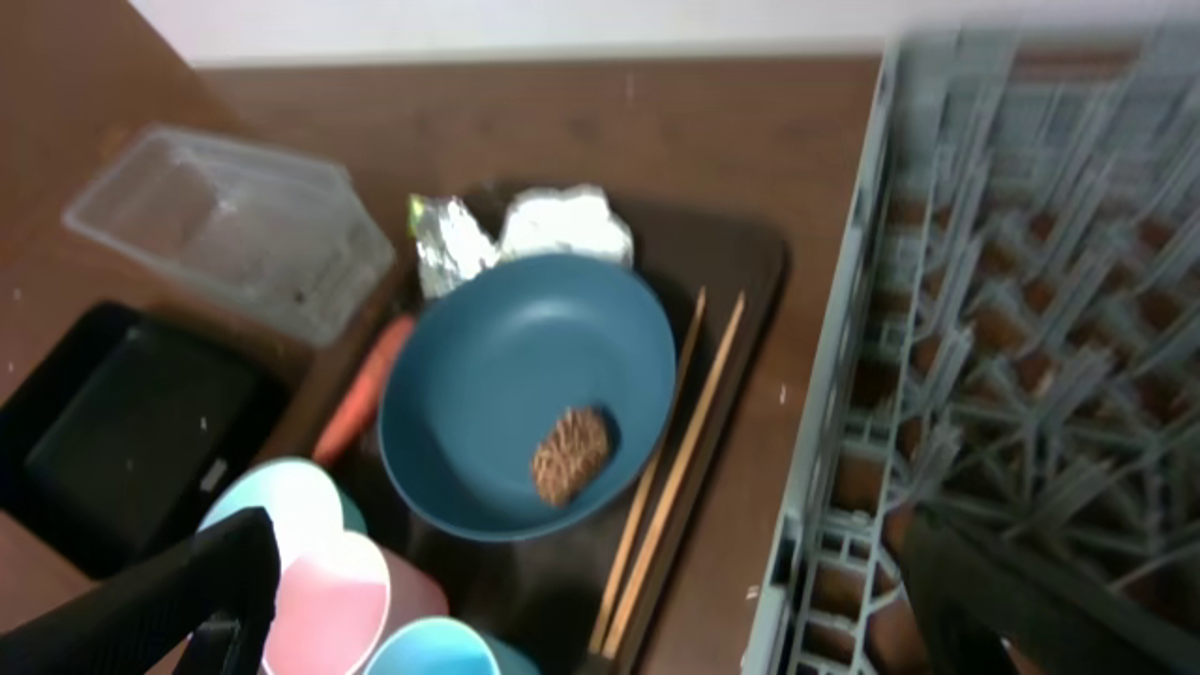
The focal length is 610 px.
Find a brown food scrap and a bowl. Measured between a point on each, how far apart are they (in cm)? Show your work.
Brown food scrap: at (572, 450), depth ~ 38.0 cm
Bowl: at (544, 340), depth ~ 45.5 cm
Difference across the image ~ 7.2 cm
Depth difference = 45.5 - 38.0 = 7.5 cm
Total distance = sqrt(difference across the image**2 + depth difference**2) = sqrt(7.2**2 + 7.5**2) = 10.4 cm
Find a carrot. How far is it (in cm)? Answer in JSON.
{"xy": [360, 404], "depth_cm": 45.7}
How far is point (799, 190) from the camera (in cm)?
47.0
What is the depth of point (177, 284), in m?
0.640
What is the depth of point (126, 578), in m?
0.065
